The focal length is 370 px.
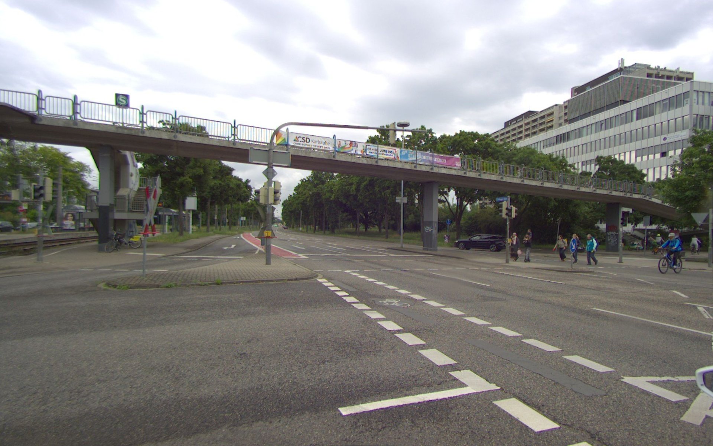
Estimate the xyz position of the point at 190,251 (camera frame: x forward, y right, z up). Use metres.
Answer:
(16.36, -7.56, -1.09)

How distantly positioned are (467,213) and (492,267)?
48.5 meters

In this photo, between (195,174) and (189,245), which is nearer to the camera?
(189,245)

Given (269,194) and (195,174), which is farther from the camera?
(195,174)

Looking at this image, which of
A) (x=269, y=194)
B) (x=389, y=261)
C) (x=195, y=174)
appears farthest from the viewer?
(x=195, y=174)

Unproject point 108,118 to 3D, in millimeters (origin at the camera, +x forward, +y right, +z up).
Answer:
(17163, -11741, 4857)

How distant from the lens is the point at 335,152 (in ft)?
71.5

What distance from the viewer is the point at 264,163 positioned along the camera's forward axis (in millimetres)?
13957

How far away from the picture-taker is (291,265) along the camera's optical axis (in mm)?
10815

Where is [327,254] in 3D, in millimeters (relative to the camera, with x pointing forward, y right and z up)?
(16944, -1467, -1256)

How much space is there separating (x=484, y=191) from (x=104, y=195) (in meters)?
33.9

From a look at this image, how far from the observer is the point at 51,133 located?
58.5 feet

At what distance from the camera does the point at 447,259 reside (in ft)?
53.3

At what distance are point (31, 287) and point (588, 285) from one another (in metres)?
12.7

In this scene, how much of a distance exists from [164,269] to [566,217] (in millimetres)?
44716

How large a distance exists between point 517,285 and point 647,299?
2519 mm

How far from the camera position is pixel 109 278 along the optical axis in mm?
8083

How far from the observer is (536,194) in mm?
37122

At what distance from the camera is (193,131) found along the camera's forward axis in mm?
18621

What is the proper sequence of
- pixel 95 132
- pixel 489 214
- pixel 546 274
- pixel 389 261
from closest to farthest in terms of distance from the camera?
1. pixel 546 274
2. pixel 389 261
3. pixel 95 132
4. pixel 489 214

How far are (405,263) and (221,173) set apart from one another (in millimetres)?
40422

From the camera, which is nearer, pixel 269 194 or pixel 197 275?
pixel 197 275

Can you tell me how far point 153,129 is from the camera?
17880mm
